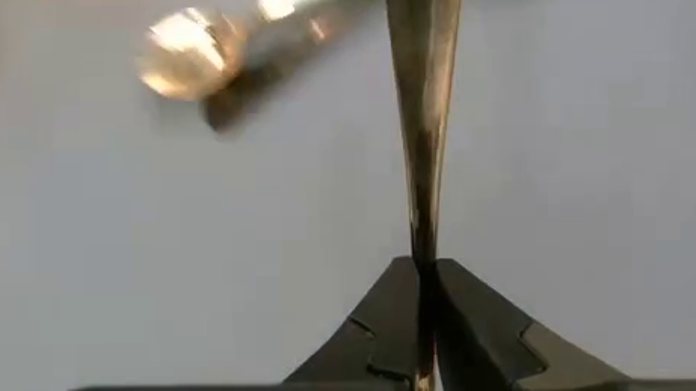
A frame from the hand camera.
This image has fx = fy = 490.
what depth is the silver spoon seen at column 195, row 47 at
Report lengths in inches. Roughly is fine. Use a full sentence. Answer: The estimated depth of the silver spoon seen at column 195, row 47 from the camera is 8 inches.
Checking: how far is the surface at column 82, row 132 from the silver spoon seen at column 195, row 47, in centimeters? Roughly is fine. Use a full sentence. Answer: The distance separating the surface at column 82, row 132 and the silver spoon seen at column 195, row 47 is roughly 8 centimeters.
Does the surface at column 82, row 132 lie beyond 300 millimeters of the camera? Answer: No
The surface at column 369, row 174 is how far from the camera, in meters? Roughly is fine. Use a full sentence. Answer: From the lens, the surface at column 369, row 174 is about 0.17 meters away.
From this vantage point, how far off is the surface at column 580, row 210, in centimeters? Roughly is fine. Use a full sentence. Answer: Along the camera's viewing axis, the surface at column 580, row 210 is 14 centimeters out.
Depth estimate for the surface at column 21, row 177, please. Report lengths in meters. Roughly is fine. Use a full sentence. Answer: Measured from the camera, the surface at column 21, row 177 is 0.25 meters away.
